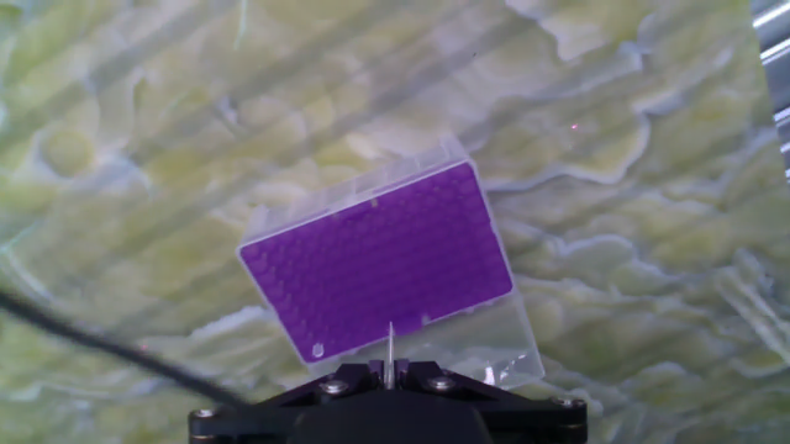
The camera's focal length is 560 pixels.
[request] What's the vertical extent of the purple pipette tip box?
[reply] Approximately 4.6 cm
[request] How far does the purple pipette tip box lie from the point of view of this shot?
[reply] Approximately 27.2 cm
